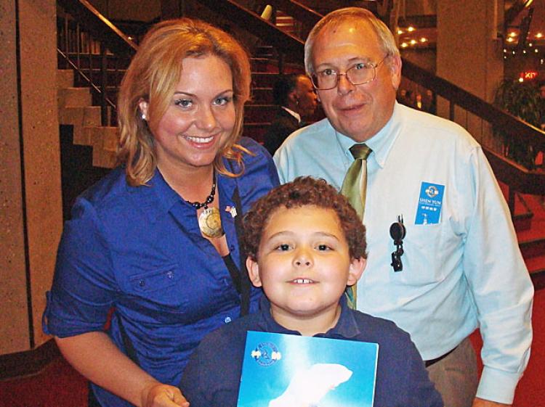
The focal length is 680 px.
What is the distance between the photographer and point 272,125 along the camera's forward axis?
5516mm

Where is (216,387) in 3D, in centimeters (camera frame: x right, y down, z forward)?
(-13, 43, 159)

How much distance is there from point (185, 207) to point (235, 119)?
32cm

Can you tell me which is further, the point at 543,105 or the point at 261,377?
the point at 543,105

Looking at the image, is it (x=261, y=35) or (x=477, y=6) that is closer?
(x=261, y=35)

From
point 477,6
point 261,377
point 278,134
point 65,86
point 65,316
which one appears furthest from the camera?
point 477,6

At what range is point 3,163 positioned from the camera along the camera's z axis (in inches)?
168

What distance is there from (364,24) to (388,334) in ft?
3.24

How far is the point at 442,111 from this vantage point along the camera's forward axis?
10031 mm

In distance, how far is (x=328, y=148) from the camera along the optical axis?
2.29m

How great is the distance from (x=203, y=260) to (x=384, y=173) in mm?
660

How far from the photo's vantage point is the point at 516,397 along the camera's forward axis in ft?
14.0

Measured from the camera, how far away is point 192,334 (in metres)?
1.86

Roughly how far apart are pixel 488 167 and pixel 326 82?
1.85ft

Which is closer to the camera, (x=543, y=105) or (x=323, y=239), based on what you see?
(x=323, y=239)

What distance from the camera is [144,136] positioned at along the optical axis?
6.35 ft

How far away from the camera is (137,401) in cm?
174

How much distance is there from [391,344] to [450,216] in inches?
23.4

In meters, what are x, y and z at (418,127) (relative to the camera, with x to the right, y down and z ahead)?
(0.47, -0.24, 2.18)

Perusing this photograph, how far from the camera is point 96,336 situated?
1.86 meters

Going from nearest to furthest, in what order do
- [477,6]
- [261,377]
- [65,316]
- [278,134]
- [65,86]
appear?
[261,377]
[65,316]
[278,134]
[65,86]
[477,6]

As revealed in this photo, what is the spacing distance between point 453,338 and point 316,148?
0.76m

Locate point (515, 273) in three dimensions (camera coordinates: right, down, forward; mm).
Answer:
(735, 211, 2061)
